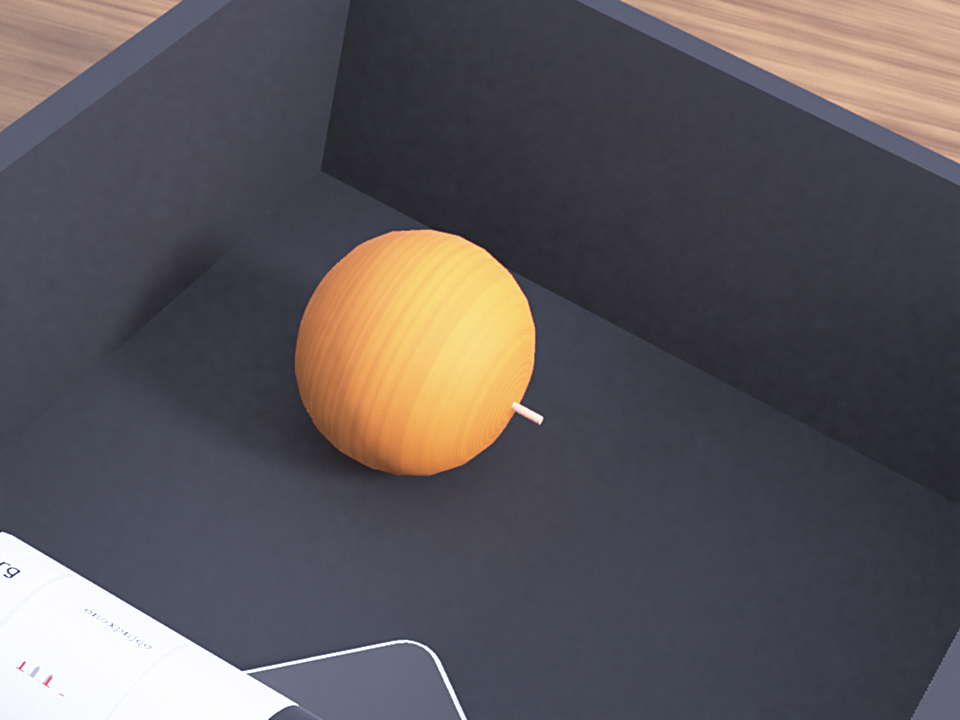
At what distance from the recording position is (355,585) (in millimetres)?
656

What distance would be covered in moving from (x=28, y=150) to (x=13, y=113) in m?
0.21

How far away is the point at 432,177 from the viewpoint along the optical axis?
76.8 cm

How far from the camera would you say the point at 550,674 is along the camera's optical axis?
64.5 cm

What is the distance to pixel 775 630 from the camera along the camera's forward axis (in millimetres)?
674

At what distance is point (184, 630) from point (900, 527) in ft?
0.80

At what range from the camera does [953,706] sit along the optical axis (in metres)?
0.51

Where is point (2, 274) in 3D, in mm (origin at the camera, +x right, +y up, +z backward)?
(-136, 24, -613)

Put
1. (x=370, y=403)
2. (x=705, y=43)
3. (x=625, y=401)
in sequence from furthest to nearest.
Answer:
1. (x=625, y=401)
2. (x=705, y=43)
3. (x=370, y=403)

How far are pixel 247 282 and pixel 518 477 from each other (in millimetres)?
121

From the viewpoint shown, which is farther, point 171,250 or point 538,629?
point 171,250

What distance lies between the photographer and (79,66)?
816 millimetres

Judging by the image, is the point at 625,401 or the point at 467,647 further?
the point at 625,401

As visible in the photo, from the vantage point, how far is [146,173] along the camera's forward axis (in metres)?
0.67

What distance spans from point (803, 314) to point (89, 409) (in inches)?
9.32

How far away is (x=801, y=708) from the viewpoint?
2.145 ft

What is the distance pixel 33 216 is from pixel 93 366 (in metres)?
0.10

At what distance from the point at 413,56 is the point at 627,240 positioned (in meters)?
0.10

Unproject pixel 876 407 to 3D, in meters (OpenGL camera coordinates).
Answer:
(0.133, -0.016, -0.725)

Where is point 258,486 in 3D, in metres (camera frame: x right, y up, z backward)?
(-0.070, -0.040, -0.677)

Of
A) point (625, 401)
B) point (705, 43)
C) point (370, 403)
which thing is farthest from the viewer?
point (625, 401)

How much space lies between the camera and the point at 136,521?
65.8 cm
